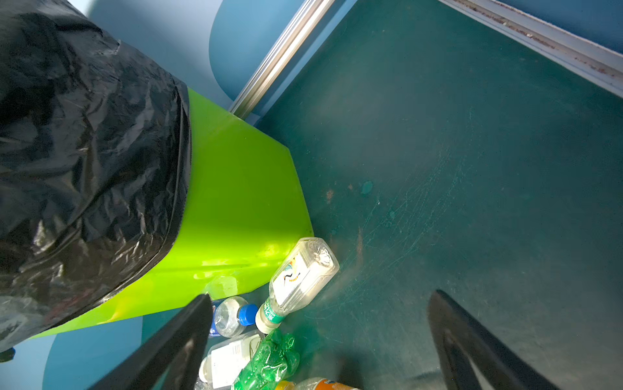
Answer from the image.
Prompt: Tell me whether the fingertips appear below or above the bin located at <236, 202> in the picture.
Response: below

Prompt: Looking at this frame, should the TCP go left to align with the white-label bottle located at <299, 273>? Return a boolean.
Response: true

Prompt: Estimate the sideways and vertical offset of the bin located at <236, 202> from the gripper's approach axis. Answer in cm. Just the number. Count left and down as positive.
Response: 9.0, 5.7

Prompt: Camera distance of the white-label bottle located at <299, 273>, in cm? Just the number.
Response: 29.4

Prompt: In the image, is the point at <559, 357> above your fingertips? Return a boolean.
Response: false

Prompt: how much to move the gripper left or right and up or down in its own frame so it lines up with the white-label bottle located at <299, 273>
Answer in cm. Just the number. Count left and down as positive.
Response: 1.4, 15.0

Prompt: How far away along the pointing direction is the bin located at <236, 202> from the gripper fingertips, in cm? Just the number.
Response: 16.7

